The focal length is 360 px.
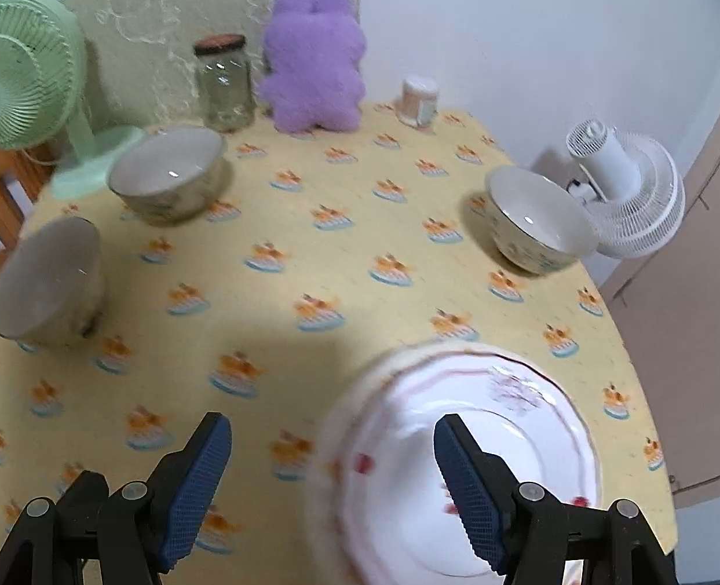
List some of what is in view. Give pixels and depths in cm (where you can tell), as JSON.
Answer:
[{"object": "green fan", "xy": [8, 80]}, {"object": "worktop", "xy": [392, 254], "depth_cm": 34.1}, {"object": "grey bowl", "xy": [43, 289], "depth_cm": 23.4}, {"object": "white fan", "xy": [630, 190]}, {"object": "plates", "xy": [537, 452], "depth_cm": 21.0}]

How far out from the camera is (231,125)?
448 millimetres

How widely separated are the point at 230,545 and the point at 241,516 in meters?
0.023

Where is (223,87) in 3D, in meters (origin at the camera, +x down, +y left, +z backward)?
(-0.276, 0.171, -0.389)

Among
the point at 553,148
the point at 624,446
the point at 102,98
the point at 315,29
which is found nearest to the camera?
the point at 624,446

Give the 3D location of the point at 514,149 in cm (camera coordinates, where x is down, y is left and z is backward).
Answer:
(-31.8, -34.0, -68.6)

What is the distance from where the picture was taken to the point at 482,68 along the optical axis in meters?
0.521

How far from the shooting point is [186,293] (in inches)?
11.41

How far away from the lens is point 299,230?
0.347 m

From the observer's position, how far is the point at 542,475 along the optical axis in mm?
201

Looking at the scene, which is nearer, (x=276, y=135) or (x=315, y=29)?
(x=315, y=29)

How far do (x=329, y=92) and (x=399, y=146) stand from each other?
12.0 cm

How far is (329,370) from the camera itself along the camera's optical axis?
263 millimetres

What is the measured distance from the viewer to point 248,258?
319mm

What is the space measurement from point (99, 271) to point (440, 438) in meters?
0.276

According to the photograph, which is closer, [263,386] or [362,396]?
[362,396]

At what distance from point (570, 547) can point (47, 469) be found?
33.4 cm

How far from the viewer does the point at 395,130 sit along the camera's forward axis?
490mm
